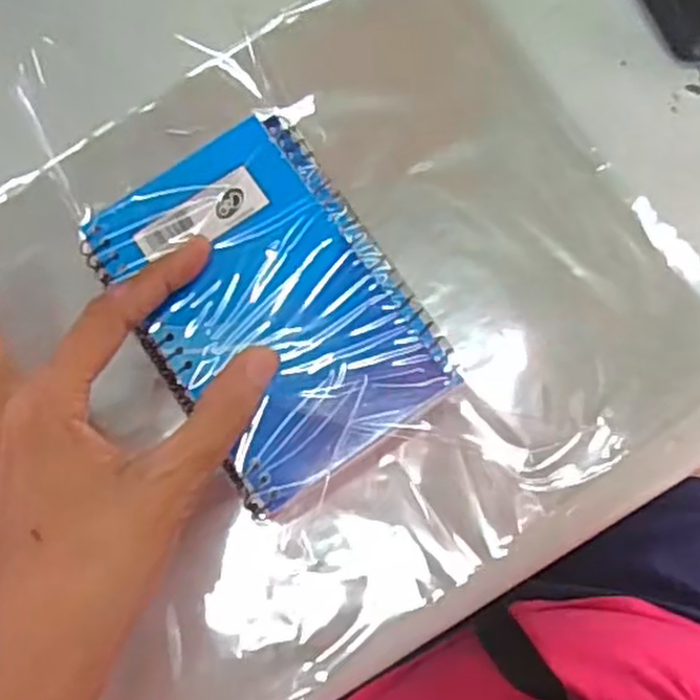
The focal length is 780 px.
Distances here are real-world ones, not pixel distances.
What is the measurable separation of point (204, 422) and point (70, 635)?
0.254 ft

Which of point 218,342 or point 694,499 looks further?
point 694,499

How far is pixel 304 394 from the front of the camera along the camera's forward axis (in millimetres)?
283

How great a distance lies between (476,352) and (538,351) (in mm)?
28

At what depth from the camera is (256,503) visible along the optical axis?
0.920 ft

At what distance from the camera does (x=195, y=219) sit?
0.978ft

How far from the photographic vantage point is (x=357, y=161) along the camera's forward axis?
36.0 cm

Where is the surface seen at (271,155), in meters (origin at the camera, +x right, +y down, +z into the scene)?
(-0.030, -0.076, 0.302)

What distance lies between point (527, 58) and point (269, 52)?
12.4 cm

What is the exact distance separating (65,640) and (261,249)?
15.0cm

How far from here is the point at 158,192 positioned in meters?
0.301

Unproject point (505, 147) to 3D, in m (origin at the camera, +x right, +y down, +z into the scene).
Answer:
(0.073, -0.096, 0.364)

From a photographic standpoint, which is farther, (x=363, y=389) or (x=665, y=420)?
(x=665, y=420)

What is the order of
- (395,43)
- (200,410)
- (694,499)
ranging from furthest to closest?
(694,499) → (395,43) → (200,410)

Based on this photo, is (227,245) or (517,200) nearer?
(227,245)

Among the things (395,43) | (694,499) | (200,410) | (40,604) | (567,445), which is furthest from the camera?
(694,499)

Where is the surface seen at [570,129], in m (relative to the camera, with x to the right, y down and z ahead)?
(0.104, -0.104, 0.364)

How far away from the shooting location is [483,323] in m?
0.347

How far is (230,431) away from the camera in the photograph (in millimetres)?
272

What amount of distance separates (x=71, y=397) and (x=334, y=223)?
0.381 ft

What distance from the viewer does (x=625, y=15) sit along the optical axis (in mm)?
375

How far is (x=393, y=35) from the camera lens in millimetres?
376

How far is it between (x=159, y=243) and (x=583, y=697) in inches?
11.25
